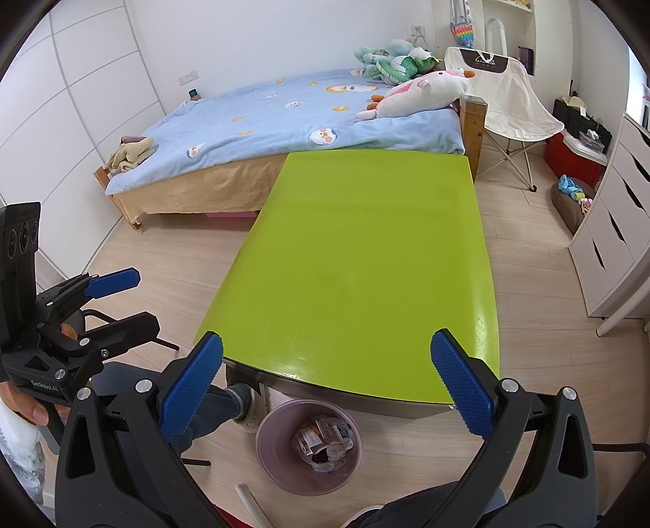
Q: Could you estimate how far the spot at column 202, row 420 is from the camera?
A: 0.346 meters
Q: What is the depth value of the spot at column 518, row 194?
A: 0.947 meters
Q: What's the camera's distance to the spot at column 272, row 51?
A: 1.288 meters
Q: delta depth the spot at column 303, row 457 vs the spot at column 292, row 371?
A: 0.180 meters
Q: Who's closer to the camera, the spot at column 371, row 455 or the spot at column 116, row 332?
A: the spot at column 116, row 332
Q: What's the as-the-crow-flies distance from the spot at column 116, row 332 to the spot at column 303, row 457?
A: 0.601 meters
